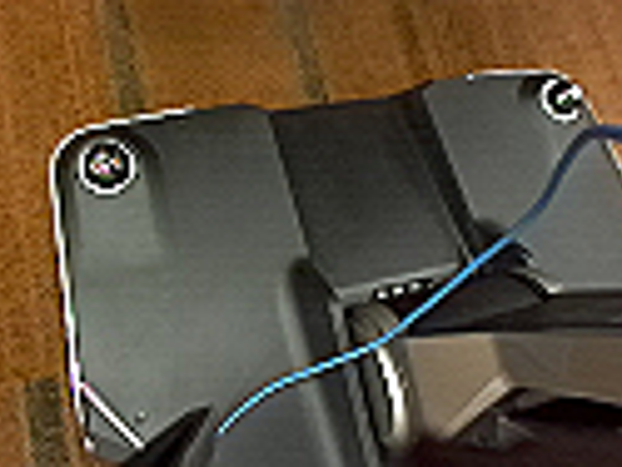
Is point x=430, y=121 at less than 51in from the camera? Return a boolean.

True

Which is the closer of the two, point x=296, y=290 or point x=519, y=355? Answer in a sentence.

Looking at point x=296, y=290 and point x=519, y=355, the camera sits closer to point x=519, y=355.

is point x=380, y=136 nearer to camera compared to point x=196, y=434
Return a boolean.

False

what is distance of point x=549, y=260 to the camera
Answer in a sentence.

The estimated depth of point x=549, y=260 from the camera is 20.2in.

